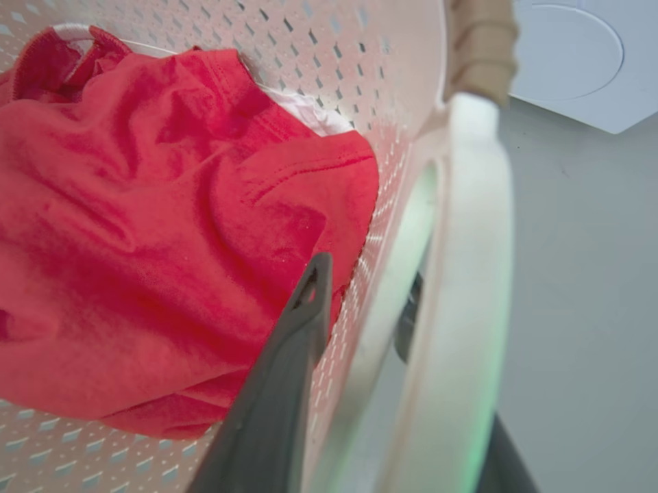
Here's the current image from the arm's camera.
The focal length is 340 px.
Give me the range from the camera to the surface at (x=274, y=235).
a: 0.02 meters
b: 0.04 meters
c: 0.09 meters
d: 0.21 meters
d
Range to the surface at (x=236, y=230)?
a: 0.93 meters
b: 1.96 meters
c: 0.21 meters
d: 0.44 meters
c
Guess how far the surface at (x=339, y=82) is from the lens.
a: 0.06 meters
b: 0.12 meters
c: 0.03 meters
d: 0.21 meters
d
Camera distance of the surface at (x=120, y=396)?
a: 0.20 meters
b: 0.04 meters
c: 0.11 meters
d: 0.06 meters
a
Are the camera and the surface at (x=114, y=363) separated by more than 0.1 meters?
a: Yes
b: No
a
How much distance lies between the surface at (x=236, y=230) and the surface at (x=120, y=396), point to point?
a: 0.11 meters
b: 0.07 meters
a
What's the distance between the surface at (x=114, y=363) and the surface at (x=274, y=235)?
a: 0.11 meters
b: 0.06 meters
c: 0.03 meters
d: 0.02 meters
a
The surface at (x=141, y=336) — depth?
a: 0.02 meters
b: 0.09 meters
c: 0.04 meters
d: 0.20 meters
d
